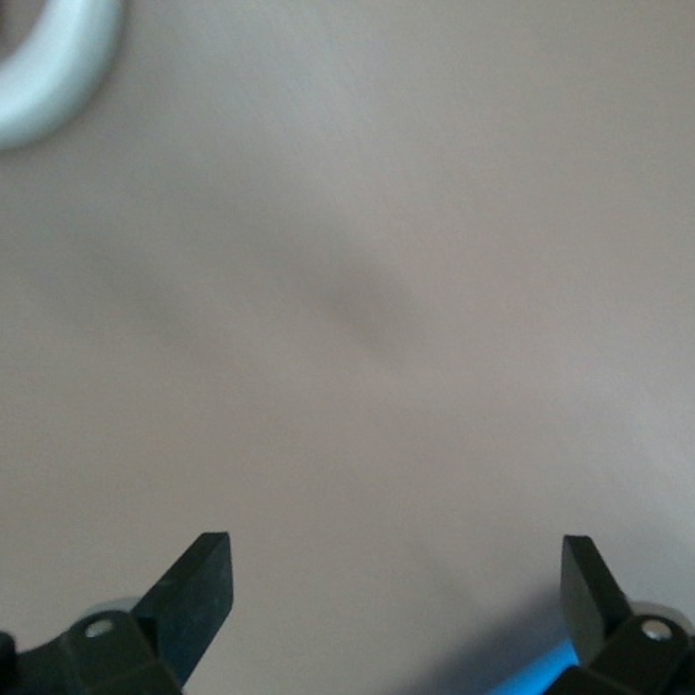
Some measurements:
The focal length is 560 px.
Question: Please report the up or down distance, in the wrist camera image, between the gripper's pointing line and the white curved bracket near 13,104. Measure in cm.
Answer: Up: 16.5 centimeters.

Question: Need the left-right offset of the white curved bracket near 13,104 wrt the fingertips. Measure in cm.
Answer: Left: 17.6 centimeters.

